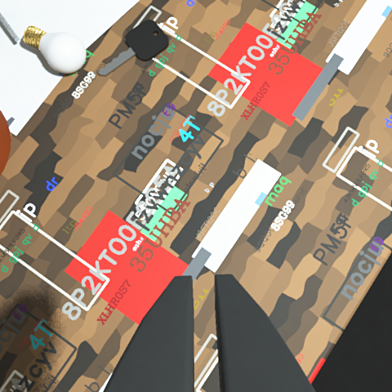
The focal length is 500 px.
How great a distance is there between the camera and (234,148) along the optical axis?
0.35 meters

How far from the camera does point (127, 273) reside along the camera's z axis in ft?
1.09

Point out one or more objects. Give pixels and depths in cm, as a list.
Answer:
- bulb (57, 48): 33.7 cm
- key (139, 46): 36.2 cm

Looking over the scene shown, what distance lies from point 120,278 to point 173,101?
5.09 inches

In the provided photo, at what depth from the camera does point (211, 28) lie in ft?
1.20

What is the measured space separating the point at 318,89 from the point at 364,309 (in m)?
0.92

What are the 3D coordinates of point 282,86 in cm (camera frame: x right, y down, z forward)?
(6.2, -7.9, 35.6)

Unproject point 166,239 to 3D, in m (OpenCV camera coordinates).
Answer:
(-0.020, 0.029, 0.336)

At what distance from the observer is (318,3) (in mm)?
368

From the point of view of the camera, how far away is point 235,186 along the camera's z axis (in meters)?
0.34

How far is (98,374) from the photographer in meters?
0.32

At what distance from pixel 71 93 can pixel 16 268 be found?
0.13m

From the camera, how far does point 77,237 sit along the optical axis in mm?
338

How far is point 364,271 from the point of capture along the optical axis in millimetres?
327

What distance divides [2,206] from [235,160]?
0.16 metres
